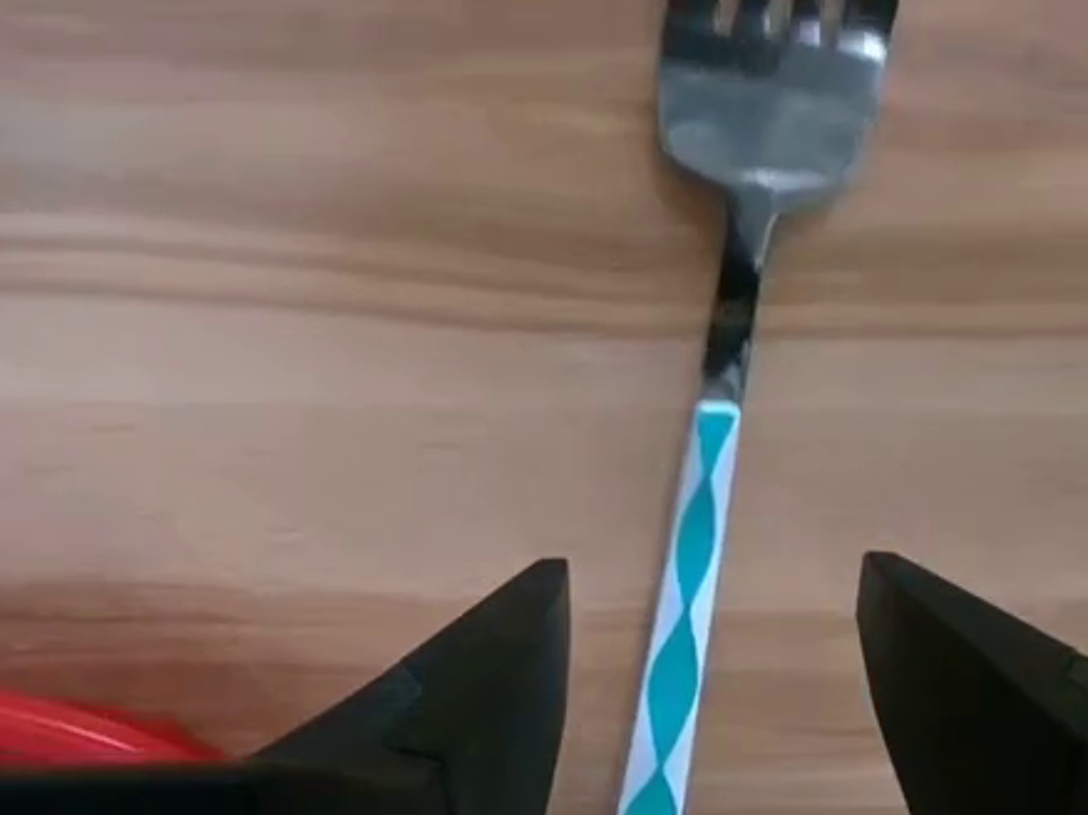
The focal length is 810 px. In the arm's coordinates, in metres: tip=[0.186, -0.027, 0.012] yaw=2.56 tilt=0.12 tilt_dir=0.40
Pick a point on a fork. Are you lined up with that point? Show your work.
Fork: at (721, 373)
Where the gripper would land: (711, 502)
Error right in the picture ≈ 0.001 m
Error up in the picture ≈ 0.021 m
Picture right, in the arm's axes = (cos(yaw), sin(yaw)) = (cos(2.56), sin(2.56)) = (-0.836, 0.549)
Picture up, in the arm's axes = (-sin(yaw), cos(yaw)) = (-0.549, -0.836)
Move = error right × picture right + error up × picture up = 0.001 × (-0.836, 0.549) + 0.021 × (-0.549, -0.836) = (-0.012, -0.017) m
New position = tip + move = (0.186, -0.027) + (-0.012, -0.017) = (0.174, -0.044) m
Length of the move = √((-0.012)² + (-0.017)²) = 0.021 m
Lined up (within 0.02 m)? 0.021 ≥ 0.02, so no
